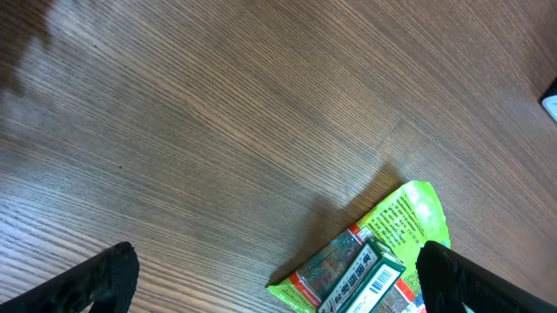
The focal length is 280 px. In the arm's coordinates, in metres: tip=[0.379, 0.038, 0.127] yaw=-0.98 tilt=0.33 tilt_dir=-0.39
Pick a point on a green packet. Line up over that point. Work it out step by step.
Green packet: pixel (405, 220)
Where the gripper would land: (230, 152)
Gap right in the image ≈ 0.161 m
Gap up in the image ≈ -0.072 m
Image right, in the arm's axes = (cos(yaw), sin(yaw)) = (cos(-0.98), sin(-0.98)) = (0.557, -0.830)
Image up, in the arm's axes = (-sin(yaw), cos(yaw)) = (0.830, 0.557)
Move = gap right · image right + gap up · image up = 0.161 · (0.557, -0.830) + (-0.072) · (0.830, 0.557) = (0.030, -0.174) m
Target = tip + move = (0.379, 0.038) + (0.030, -0.174) = (0.409, -0.136) m
Distance to move = √(0.030² + (-0.174)²) = 0.177 m
Already lined up (within 0.02 m)? 0.177 ≥ 0.02, so no
